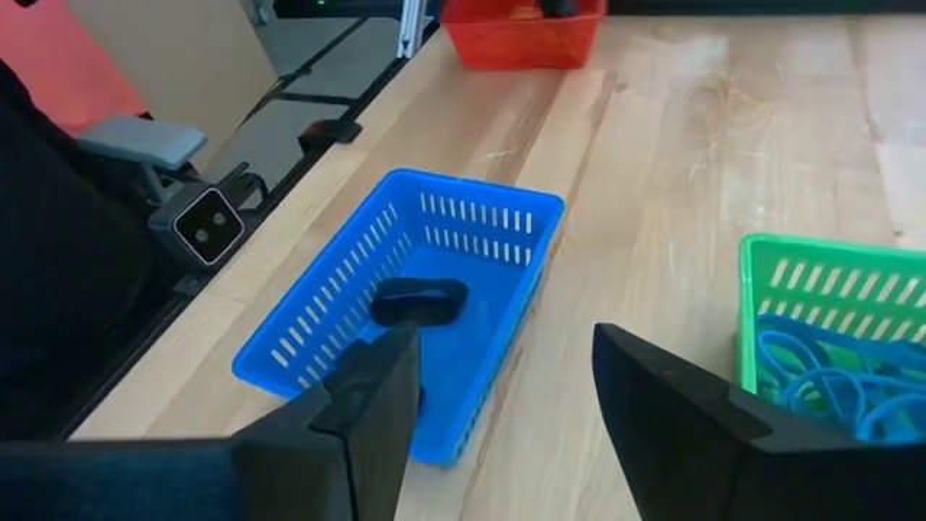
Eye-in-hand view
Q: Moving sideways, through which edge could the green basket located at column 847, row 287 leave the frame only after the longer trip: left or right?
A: left
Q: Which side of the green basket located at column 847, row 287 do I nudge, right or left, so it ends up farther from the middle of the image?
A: left
